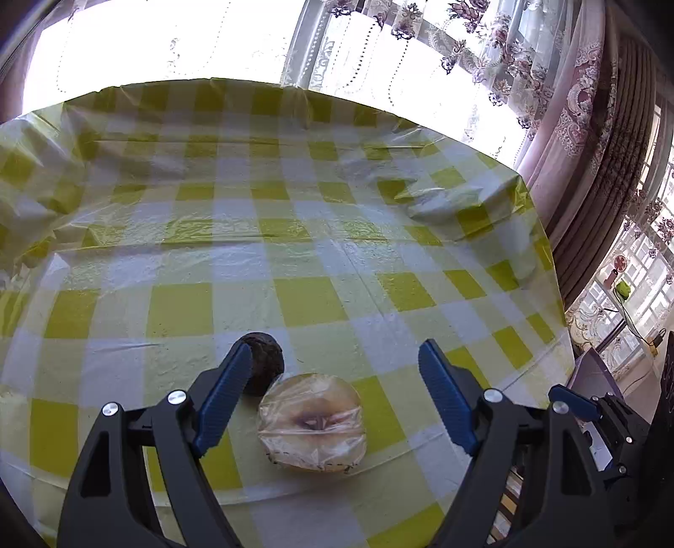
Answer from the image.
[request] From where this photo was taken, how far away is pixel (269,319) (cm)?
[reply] 20.3 cm
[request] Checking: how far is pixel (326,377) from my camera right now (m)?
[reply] 0.147 m
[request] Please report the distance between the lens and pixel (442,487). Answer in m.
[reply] 0.126 m
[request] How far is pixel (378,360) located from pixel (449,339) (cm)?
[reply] 9.0 cm
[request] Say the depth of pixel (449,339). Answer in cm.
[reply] 24.1 cm
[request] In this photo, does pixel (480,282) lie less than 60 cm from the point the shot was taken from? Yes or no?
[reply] yes
